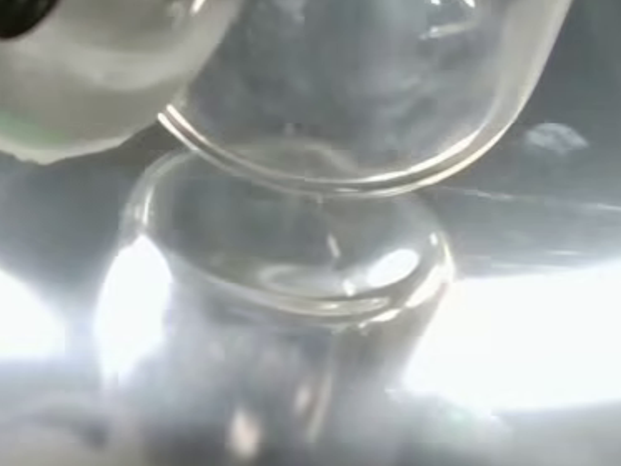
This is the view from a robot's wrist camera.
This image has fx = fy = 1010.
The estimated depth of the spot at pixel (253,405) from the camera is 217 millimeters.
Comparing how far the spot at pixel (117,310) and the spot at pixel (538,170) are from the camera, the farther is the spot at pixel (538,170).
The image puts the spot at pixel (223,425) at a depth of 212 millimeters.
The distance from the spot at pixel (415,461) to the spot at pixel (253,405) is 35 millimeters.
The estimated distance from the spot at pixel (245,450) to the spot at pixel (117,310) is 44 millimeters.
